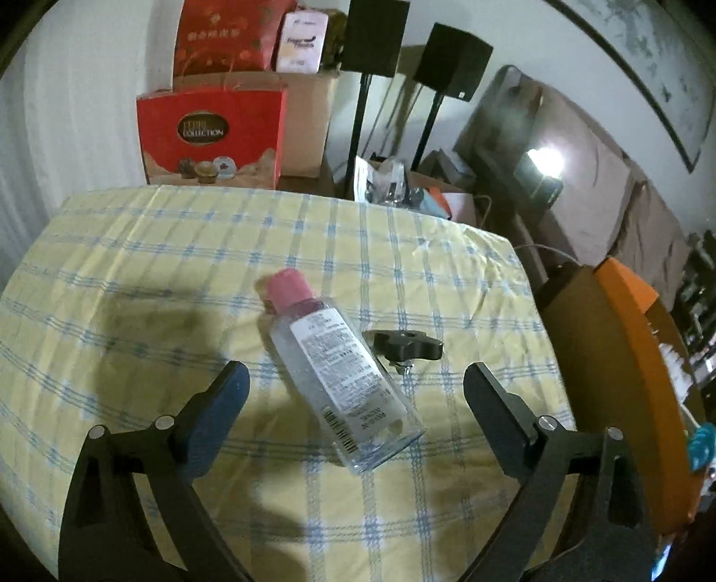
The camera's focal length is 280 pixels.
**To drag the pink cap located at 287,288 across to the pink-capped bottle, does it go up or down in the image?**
down

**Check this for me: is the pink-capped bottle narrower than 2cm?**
no

